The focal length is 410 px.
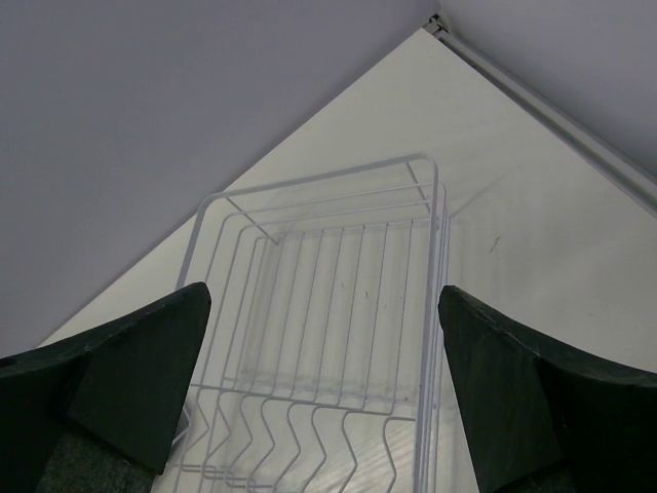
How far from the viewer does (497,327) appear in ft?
0.329

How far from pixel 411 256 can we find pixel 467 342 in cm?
34.1

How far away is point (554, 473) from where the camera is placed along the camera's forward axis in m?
0.072

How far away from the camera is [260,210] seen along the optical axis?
59.8 cm

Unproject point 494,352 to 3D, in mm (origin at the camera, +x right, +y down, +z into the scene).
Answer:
(38, 26, 97)

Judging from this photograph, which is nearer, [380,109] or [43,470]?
[43,470]

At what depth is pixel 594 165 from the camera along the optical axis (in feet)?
1.300

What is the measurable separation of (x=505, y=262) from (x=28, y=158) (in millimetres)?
607

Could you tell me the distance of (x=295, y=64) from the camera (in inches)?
22.36

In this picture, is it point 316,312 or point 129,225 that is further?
point 129,225

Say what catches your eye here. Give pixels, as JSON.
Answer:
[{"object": "clear wire dish rack", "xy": [320, 298]}]

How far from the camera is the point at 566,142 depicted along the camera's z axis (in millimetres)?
417

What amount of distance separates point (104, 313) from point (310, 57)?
22.29 inches

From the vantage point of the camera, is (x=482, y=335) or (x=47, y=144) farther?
(x=47, y=144)

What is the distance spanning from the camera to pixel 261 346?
51.0cm

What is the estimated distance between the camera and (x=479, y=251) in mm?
415

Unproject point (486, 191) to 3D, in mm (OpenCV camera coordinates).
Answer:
(163, -58, 438)

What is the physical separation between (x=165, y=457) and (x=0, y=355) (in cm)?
92.2
